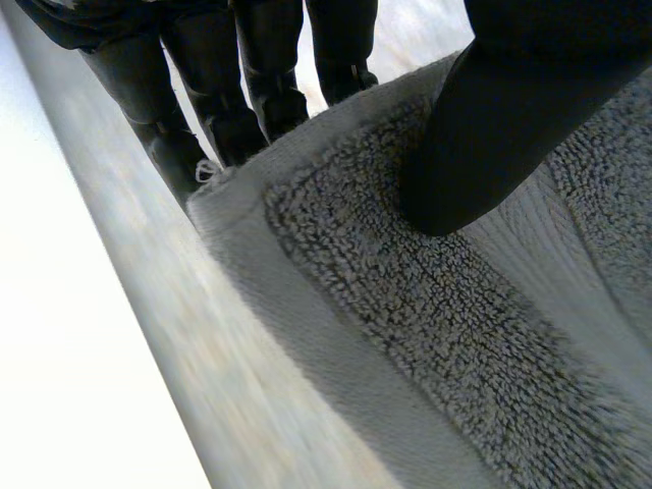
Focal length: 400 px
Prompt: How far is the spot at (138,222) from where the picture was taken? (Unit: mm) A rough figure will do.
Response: approximately 624 mm

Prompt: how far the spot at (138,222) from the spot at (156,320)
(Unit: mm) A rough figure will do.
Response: approximately 163 mm

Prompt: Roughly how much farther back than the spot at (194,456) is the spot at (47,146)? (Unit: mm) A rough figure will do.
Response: approximately 164 mm

